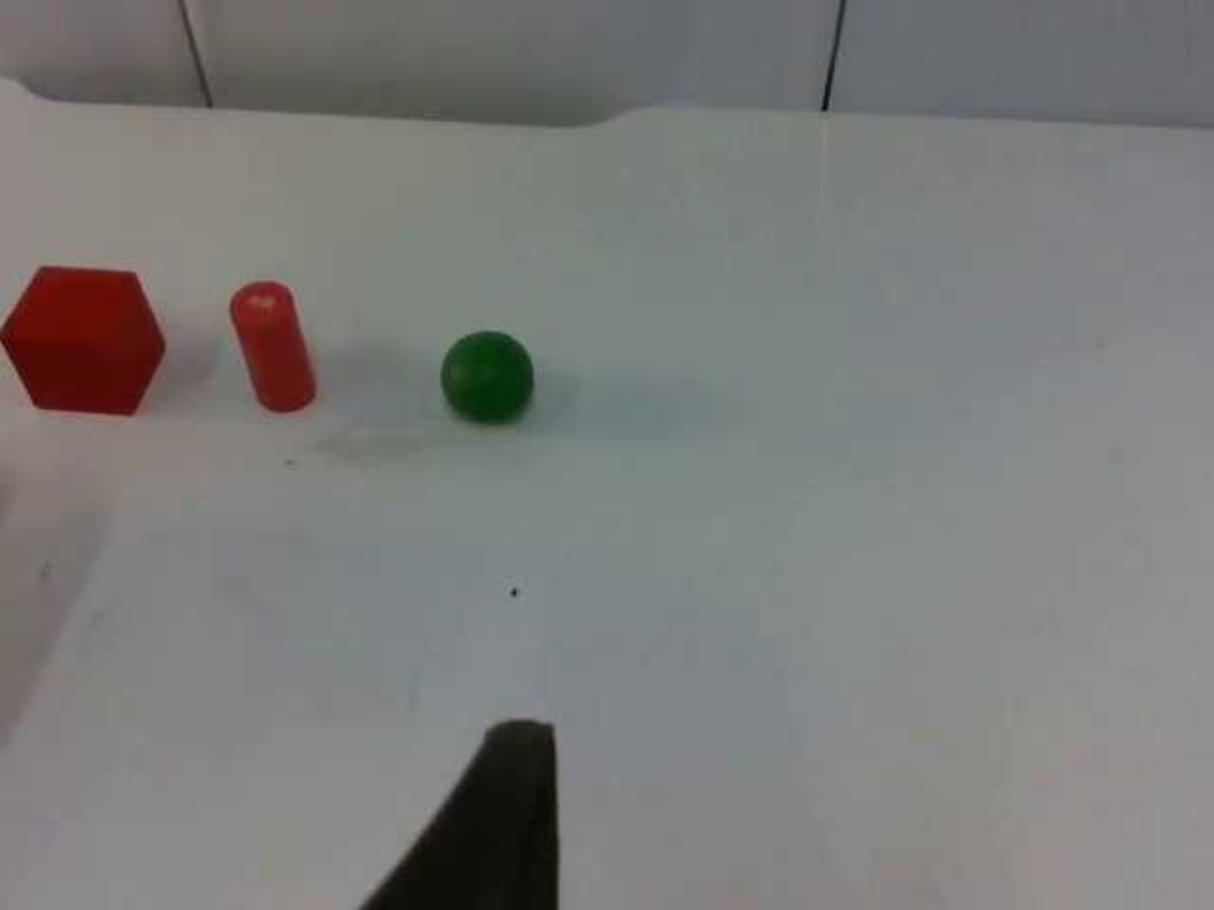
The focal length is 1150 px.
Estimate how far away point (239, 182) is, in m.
0.683
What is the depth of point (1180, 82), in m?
0.715
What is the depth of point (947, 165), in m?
0.702
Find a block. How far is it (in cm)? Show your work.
Position in the image: (82, 340)
Endpoints: (77, 410), (87, 270)
Apparent size = sqrt((87 - 77)**2 + (410 - 270)**2) = 140 px
Real size ~ 6.7 cm
Distance from the camera = focal length * real size / apparent size = 1150 * 6.7 / 140 = 55.0 cm
